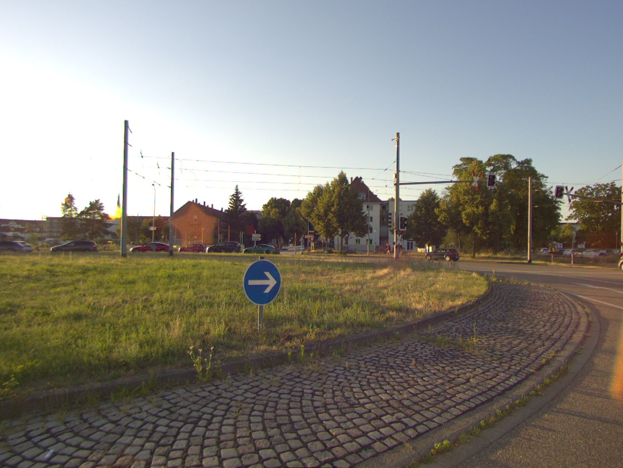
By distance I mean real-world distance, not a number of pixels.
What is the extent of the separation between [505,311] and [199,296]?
6.04 metres

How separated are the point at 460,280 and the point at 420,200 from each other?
165 feet

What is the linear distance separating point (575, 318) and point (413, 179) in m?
20.3

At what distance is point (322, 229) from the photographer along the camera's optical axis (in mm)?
61933

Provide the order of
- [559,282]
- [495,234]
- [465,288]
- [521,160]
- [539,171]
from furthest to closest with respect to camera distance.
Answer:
1. [539,171]
2. [495,234]
3. [521,160]
4. [559,282]
5. [465,288]

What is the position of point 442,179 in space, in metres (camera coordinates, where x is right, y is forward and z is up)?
(9.29, 27.48, 3.74)

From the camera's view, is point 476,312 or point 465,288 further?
point 465,288

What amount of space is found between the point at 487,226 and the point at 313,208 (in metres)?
24.8

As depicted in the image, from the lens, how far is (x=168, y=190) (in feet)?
108

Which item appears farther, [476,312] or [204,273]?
[204,273]

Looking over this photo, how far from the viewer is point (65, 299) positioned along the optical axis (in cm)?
688

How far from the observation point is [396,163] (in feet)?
86.8

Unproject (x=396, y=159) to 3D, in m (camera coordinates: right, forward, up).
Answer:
(5.88, 26.51, 4.91)

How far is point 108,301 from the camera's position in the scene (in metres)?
6.64

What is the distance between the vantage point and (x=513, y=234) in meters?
58.2

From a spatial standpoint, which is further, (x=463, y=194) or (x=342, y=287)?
(x=463, y=194)

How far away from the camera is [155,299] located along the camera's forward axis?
6.88 metres

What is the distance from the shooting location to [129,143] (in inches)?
991

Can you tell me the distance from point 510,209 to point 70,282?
50858 millimetres

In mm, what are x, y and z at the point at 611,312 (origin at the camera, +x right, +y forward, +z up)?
(6492, 8375, -1627)

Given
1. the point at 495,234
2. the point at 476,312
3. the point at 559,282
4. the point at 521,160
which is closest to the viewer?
the point at 476,312

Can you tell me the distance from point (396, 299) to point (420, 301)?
782 millimetres

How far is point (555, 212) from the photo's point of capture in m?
58.5
